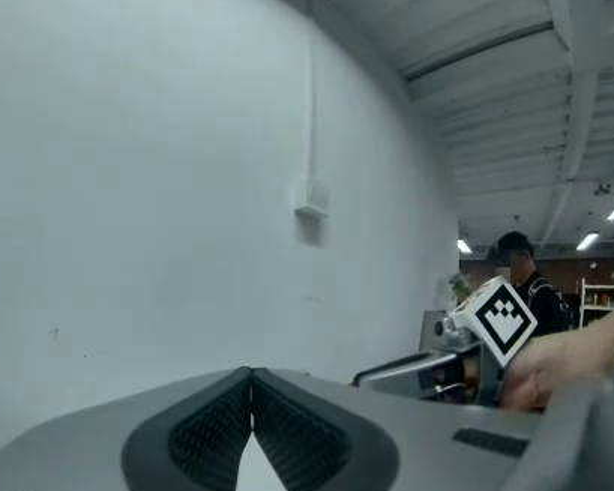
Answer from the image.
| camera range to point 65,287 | 23 centimetres |
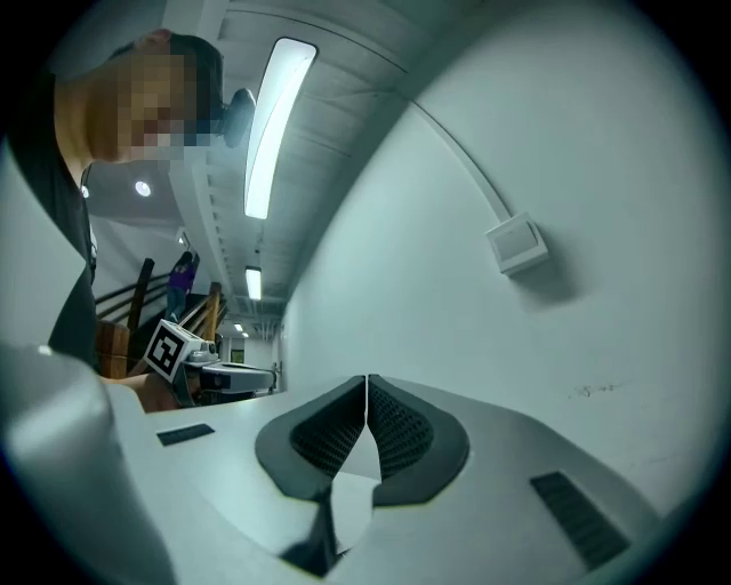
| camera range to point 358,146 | 102 centimetres |
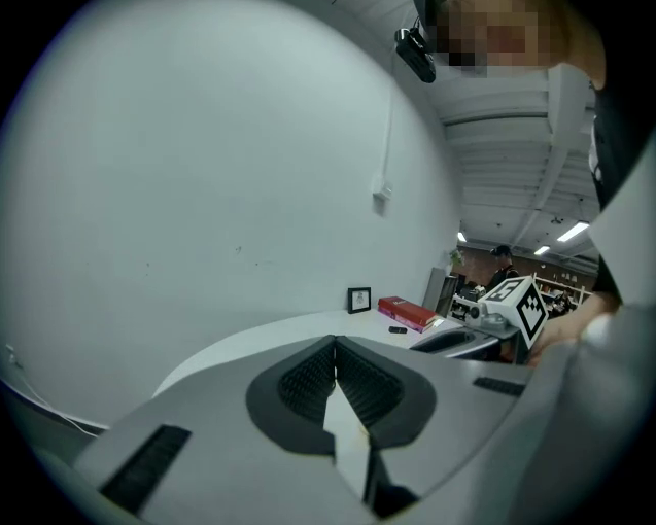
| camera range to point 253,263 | 43 centimetres |
